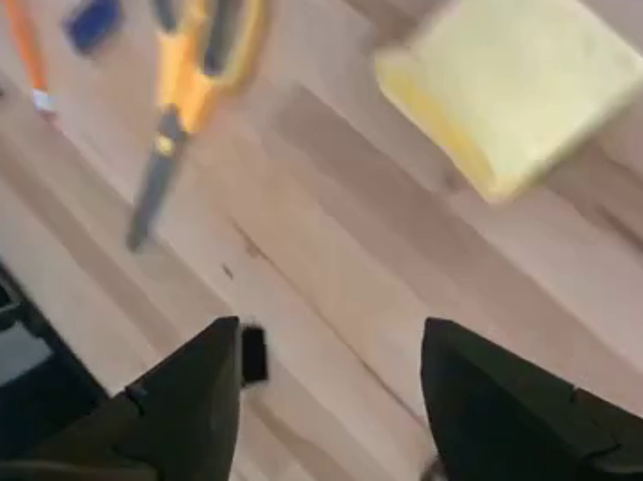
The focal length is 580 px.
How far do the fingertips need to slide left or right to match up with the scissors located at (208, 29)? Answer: Left by 5.3 cm
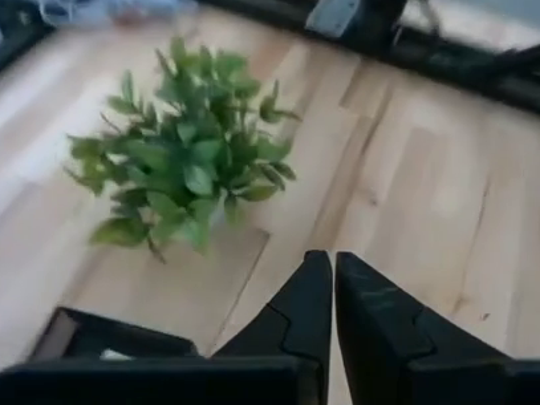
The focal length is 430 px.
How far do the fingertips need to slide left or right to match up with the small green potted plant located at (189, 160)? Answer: Left by 8.1 cm
